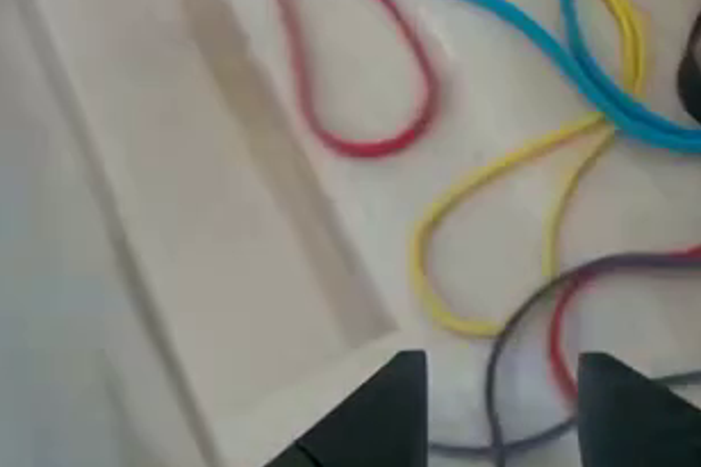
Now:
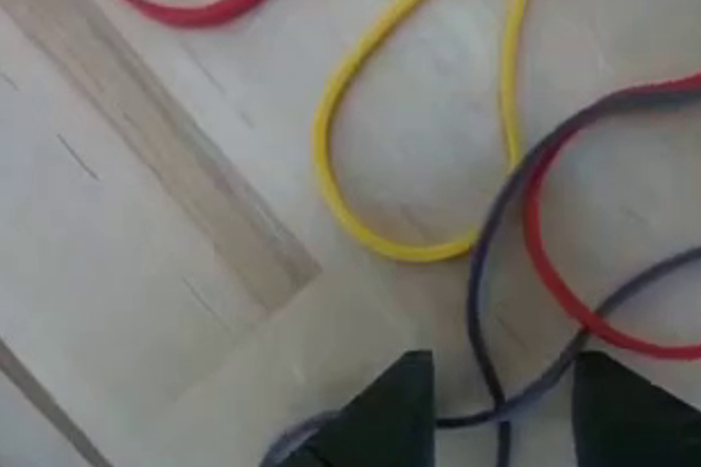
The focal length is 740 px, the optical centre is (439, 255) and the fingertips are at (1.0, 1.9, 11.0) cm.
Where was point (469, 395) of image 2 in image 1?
[479, 435]
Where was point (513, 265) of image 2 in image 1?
[530, 354]
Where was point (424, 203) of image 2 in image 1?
[476, 297]
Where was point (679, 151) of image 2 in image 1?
[667, 304]
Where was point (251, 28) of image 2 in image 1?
[389, 163]
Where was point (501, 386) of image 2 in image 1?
[501, 429]
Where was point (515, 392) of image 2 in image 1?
[512, 440]
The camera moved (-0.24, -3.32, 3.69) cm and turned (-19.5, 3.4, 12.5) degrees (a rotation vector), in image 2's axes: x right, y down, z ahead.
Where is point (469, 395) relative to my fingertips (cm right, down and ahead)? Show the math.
Match in image 1: (479, 435)
Lens distortion: small
Without the rotation = (479, 435) rotated by (19.5, -3.4, -12.5) degrees = (444, 173)
Parallax in y = 173 - 395 = -222 px
Pixels from centre = 173 - 255 = -82 px
Depth = (focal length * move down - pixels from centre * move ahead) / parallax = (740 * (-3.32) - (-82) * 3.69) / (-222) = (-2456.8 - (-302.58)) / (-222) = -2154.22 / (-222) = 9.7 cm
Right of the camera = (x - centre x) * depth / focal length = (469 - 439) * 9.7 / 740 = 0.4 cm
Down from the camera = (y - centre y) * depth / focal length = (395 - 255) * 9.7 / 740 = 1.8 cm
Offset = (right, down, depth) - fingertips = (0.4, 1.8, 9.7) - (1.0, 1.9, 11.0) = (-0.6, -0.1, -1.3) cm
Is that point where the fingertips would close? yes
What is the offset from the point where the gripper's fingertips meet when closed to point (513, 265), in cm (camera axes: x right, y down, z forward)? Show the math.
Match in image 1: (530, 354)
Lens distortion: small
Without the rotation = (530, 354) rotated by (19.5, -3.4, -12.5) degrees = (478, 84)
Parallax in y = 84 - 265 = -181 px
Pixels from centre = 84 - 255 = -171 px
Depth = (focal length * move down - pixels from centre * move ahead) / parallax = (740 * (-3.32) - (-171) * 3.69) / (-181) = (-2456.8 - (-630.99)) / (-181) = -1825.81 / (-181) = 10.1 cm
Right of the camera = (x - centre x) * depth / focal length = (513 - 439) * 10.1 / 740 = 1.0 cm
Down from the camera = (y - centre y) * depth / focal length = (265 - 255) * 10.1 / 740 = 0.1 cm
Offset = (right, down, depth) - fingertips = (1.0, 0.1, 10.1) - (1.0, 1.9, 11.0) = (0.0, -1.8, -0.9) cm
Is that point where the fingertips would close? no
